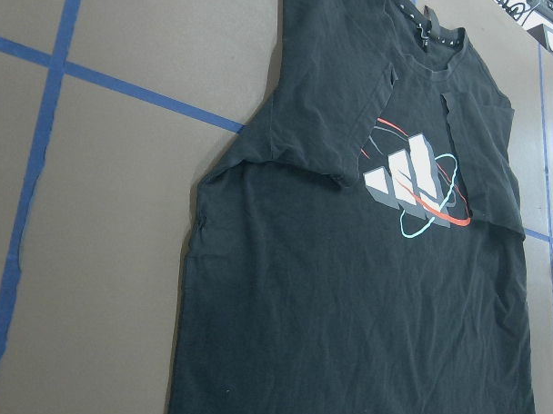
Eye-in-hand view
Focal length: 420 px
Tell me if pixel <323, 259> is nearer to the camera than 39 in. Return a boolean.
True
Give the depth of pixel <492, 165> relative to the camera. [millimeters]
587 mm
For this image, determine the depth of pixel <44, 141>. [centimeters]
28.5 cm
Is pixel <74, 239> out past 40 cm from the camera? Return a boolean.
False
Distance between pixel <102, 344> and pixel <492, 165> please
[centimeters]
53.7 cm
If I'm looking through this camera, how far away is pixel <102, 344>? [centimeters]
28.8 cm
